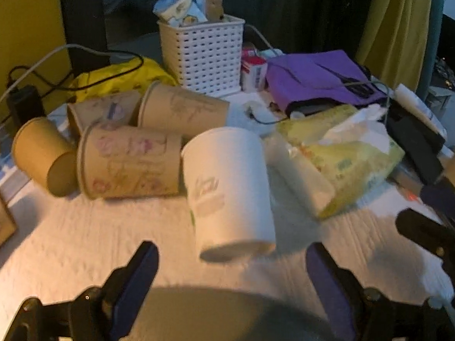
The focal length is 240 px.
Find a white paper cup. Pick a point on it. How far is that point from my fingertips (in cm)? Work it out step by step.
Where the fingertips would meet: at (229, 246), depth ≈ 13.1 cm
White paper cup: at (224, 164), depth ≈ 15.7 cm
Forward = object depth - fingertip depth = 15.7 - 13.1 = 2.6 cm
Right of the fingertips ≈ -0.4 cm
Down from the fingertips ≈ -4.8 cm
Total distance = sqrt(forward^2 + right^2 + down^2) = sqrt(2.6^2 + (-0.4)^2 + (-4.8)^2) = 5.5 cm
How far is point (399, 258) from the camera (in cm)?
17.5
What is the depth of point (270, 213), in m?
0.154
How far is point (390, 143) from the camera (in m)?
0.201
